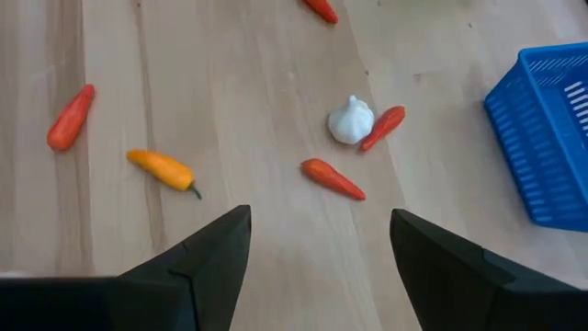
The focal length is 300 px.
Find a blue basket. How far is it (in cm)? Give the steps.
Pixel: (536, 104)
Endpoints: (536, 48), (536, 223)
Size in pixels = 223 − 48 = 175 px
True size ≈ 14.4 cm
Distance from the camera = focal length × true size ÷ size in pixels = 300 × 14.4 ÷ 175 = 24.7 cm
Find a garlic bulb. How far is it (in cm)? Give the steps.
Pixel: (352, 118)
Endpoints: (334, 137), (368, 107)
Size in pixels = √((368 − 334)² + (137 − 107)²) = 45 px
True size ≈ 3.5 cm
Distance from the camera = focal length × true size ÷ size in pixels = 300 × 3.5 ÷ 45 = 23.3 cm
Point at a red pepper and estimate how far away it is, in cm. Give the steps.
Pixel: (64, 131)
Endpoints: (53, 148), (93, 87)
Size in pixels = √((93 − 53)² + (148 − 87)²) = 73 px
True size ≈ 5.3 cm
Distance from the camera = focal length × true size ÷ size in pixels = 300 × 5.3 ÷ 73 = 21.8 cm
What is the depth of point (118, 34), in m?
0.248
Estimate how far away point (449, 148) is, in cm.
26.6
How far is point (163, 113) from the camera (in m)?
0.234
